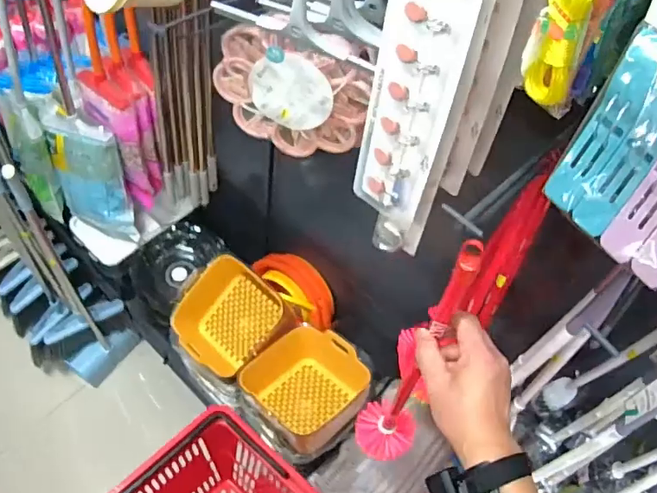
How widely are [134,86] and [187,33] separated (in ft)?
0.821

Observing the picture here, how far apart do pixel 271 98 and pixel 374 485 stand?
2.734 ft

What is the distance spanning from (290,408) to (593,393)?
666mm

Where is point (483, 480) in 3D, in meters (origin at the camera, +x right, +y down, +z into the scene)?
(0.133, 0.191, 0.401)

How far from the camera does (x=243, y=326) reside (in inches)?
49.80

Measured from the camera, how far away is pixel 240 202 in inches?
55.73

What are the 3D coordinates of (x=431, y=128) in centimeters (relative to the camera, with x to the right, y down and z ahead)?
(10.0, -11.5, 50.1)

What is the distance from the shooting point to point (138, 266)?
1316 millimetres

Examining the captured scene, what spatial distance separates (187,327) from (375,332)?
491 millimetres

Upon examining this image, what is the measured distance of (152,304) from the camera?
127.7 centimetres

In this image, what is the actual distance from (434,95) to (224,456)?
72.4 centimetres

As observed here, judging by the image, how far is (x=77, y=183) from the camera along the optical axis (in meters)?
1.279

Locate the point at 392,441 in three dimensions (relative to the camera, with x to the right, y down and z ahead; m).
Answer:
(0.099, 0.287, 0.752)

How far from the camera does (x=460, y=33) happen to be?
42.2cm

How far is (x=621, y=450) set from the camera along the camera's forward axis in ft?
2.525

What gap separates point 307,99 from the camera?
2.890 ft

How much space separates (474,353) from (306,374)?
0.802m

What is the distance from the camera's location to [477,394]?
44.3 cm
